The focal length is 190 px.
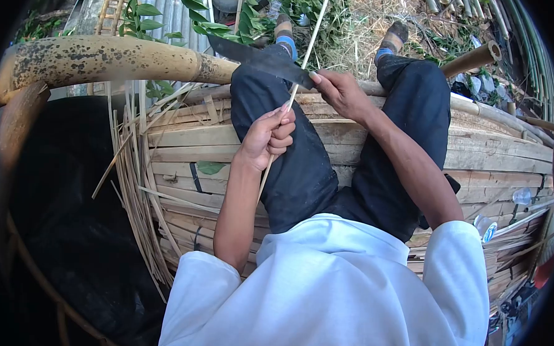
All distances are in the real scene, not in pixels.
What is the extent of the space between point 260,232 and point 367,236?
393 millimetres

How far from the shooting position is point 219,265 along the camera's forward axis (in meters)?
0.30

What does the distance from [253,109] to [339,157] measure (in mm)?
220

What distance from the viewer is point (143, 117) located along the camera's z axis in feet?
1.92

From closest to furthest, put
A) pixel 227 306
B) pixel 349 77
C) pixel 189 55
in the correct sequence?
pixel 227 306 → pixel 349 77 → pixel 189 55

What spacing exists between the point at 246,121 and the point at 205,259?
0.27m

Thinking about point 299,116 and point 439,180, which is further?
point 299,116

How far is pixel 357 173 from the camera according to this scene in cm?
38.5

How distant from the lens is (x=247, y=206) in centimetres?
35.3

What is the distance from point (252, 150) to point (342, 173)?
0.25 metres

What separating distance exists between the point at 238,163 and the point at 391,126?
27.5 cm

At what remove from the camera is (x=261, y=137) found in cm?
30.5

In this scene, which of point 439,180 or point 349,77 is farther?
point 349,77

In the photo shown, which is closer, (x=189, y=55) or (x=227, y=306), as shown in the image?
(x=227, y=306)

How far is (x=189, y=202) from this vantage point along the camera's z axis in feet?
2.08

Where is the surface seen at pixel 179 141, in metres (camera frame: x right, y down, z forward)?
(-0.321, -0.100, 0.566)

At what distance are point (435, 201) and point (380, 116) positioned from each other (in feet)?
0.55

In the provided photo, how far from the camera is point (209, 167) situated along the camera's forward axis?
56.8 cm

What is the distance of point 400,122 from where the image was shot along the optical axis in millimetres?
293

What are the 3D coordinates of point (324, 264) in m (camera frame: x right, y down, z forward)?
(0.076, 0.150, 0.280)

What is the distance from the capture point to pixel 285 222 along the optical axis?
399 mm

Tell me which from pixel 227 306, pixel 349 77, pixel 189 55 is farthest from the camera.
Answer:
pixel 189 55

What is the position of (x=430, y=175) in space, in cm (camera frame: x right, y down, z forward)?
(23.3, 0.5, 22.3)
